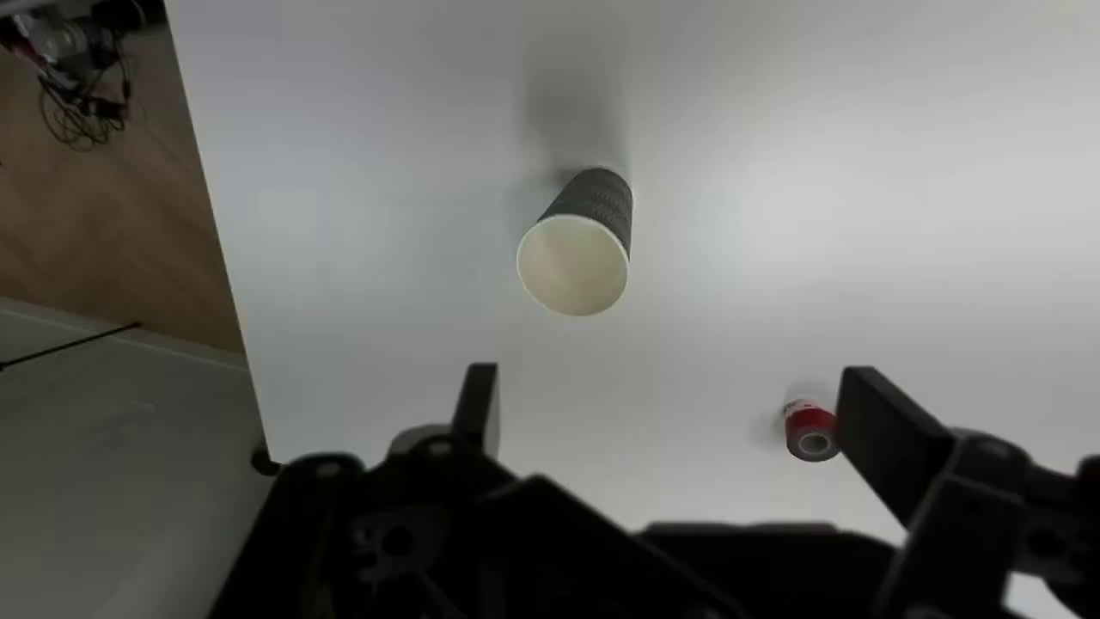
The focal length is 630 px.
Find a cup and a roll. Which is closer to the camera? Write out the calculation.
Cup: pixel (584, 244), depth: about 55.8 cm
Roll: pixel (809, 431), depth: about 63.7 cm
Depths: 55.8 < 63.7
Answer: cup
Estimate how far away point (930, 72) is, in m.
0.468
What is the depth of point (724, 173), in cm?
54.4
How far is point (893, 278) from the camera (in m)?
0.566
